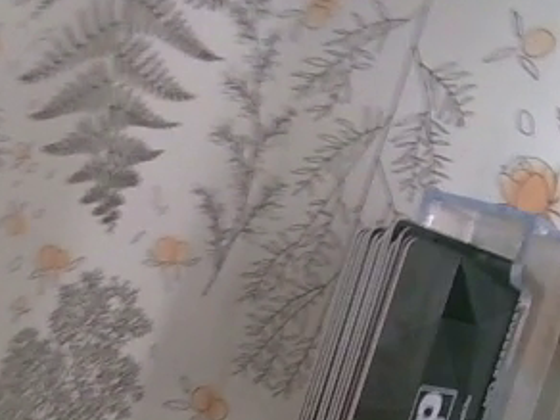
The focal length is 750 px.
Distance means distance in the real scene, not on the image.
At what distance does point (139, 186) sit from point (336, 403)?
7.21 inches

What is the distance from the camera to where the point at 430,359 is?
0.510ft

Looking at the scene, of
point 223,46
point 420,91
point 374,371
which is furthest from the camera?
point 223,46

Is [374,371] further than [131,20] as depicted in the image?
No

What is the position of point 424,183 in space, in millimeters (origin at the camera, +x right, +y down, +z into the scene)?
(48, -8, 269)

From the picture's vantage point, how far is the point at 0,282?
1.077ft

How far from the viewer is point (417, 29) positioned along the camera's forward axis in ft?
0.91

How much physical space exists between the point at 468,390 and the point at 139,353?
0.16m

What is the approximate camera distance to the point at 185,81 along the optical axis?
0.31 meters

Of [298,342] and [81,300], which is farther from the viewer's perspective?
[81,300]

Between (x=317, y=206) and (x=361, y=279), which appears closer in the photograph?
(x=361, y=279)

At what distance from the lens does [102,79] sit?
1.061 feet

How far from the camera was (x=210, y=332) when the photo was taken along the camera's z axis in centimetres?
28.7

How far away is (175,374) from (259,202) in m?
0.07

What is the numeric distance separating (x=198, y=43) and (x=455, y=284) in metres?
0.19

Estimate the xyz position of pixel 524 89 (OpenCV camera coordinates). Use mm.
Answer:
(77, -38, 262)

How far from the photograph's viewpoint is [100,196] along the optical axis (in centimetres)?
31.5

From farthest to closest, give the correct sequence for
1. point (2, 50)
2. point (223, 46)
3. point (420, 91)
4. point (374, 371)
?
1. point (2, 50)
2. point (223, 46)
3. point (420, 91)
4. point (374, 371)

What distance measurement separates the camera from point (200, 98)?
30.4cm

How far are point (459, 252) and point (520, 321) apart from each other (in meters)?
0.03

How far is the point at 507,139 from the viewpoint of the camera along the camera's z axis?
26.1cm

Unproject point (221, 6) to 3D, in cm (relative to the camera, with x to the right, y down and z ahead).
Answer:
(-2.4, -8.0, 30.7)

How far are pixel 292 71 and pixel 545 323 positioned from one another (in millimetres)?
147
